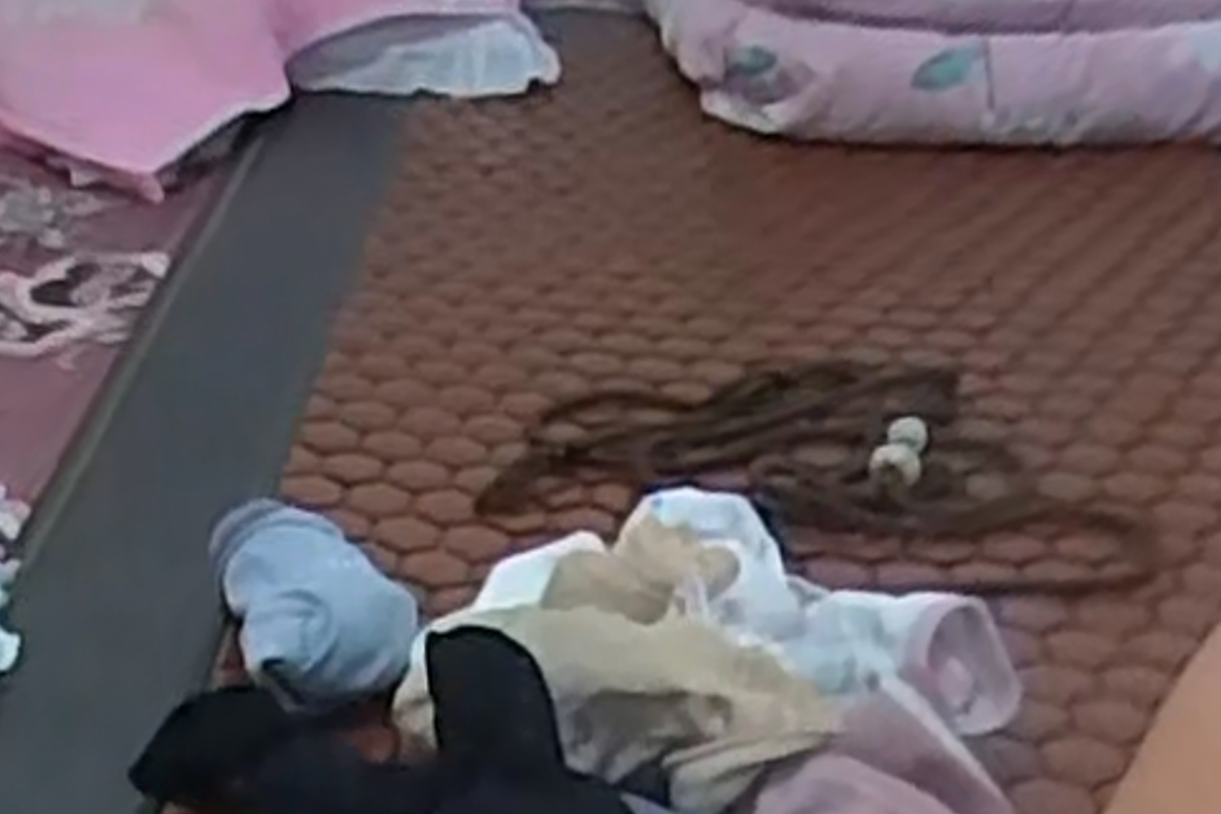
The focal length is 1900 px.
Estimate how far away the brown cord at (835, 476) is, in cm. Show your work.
Endpoints: (522, 441), (1156, 544)
Actual size ~ 32.6 cm
Size in the image = sqrt((1156 - 522)**2 + (544 - 441)**2) = 642 px
Distance from the camera = focal length * actual size / size in the image = 1900 * 32.6 / 642 = 96.5 cm
